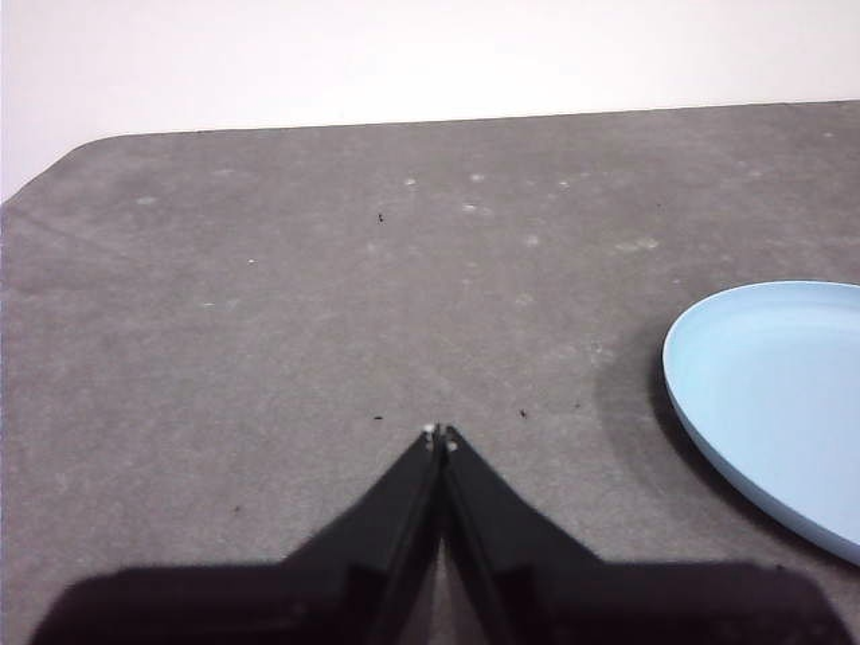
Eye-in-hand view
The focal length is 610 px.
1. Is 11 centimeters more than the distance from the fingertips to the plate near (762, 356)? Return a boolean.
False
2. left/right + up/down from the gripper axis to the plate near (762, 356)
17.2 centimeters to the right / 5.9 centimeters down
